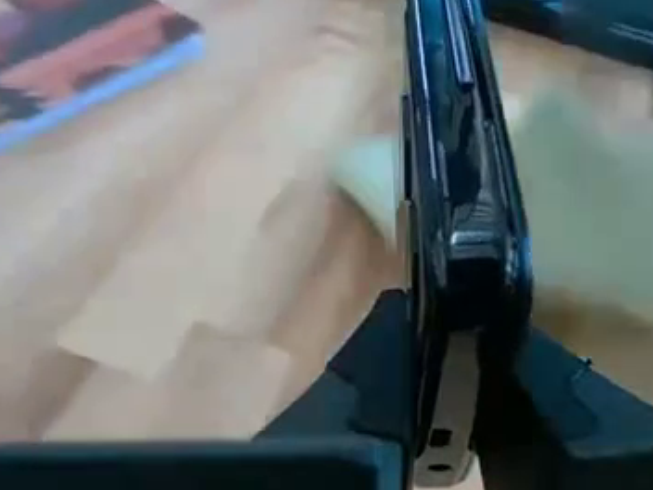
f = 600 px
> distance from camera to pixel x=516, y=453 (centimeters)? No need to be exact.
Approximately 7cm.
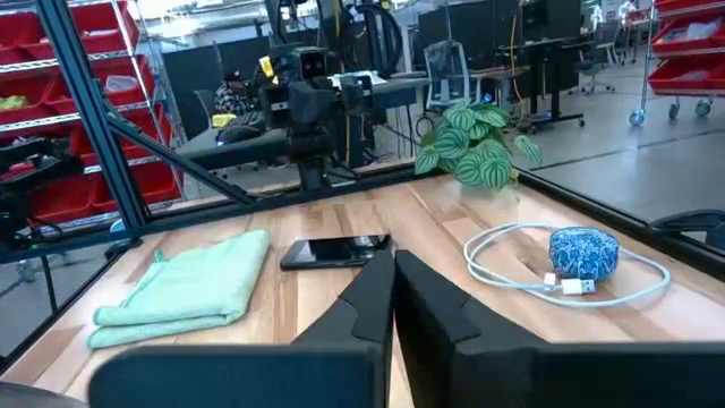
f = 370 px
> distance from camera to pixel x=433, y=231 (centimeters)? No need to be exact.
Approximately 55cm.
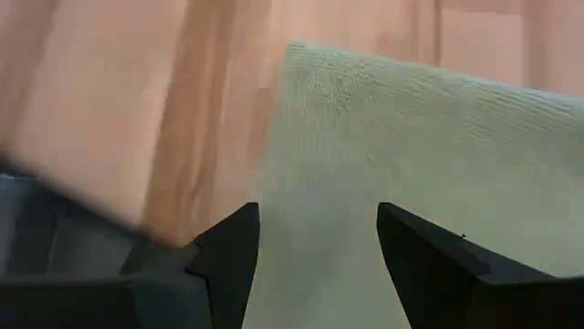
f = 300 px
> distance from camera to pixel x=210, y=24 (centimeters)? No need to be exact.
Approximately 16cm.
